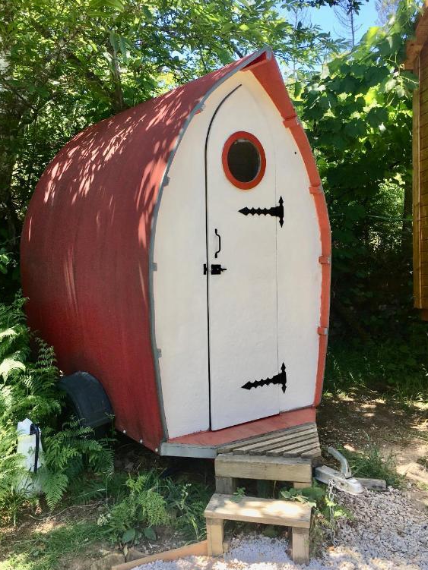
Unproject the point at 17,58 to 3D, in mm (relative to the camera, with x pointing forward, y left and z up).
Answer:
(5692, 2228, 2581)

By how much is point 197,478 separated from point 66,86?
17.3 feet

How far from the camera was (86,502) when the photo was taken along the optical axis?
3686mm

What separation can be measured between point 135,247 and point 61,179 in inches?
79.8

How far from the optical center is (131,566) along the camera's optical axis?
2.90 m

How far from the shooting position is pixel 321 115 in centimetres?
613

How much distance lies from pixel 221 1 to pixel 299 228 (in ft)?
9.96

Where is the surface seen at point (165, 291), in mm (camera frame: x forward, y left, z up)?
(3605, 343, -46)

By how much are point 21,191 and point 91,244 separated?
11.1 ft

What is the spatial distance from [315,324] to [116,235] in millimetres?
1947

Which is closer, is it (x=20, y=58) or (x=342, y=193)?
(x=20, y=58)

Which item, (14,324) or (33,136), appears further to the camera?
(33,136)

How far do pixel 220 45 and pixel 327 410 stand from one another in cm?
442

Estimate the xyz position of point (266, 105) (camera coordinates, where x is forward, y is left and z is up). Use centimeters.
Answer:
(422, -44, 151)

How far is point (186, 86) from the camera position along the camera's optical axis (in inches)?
163

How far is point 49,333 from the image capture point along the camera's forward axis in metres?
5.13

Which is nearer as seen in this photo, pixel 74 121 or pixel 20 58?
pixel 20 58

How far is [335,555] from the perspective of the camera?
119 inches

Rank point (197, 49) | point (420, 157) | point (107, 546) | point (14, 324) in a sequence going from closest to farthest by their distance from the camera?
point (107, 546), point (14, 324), point (420, 157), point (197, 49)

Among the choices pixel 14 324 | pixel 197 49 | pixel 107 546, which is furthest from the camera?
pixel 197 49

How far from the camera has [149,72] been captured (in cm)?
713

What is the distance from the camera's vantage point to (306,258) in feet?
14.9

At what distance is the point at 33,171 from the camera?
690 cm
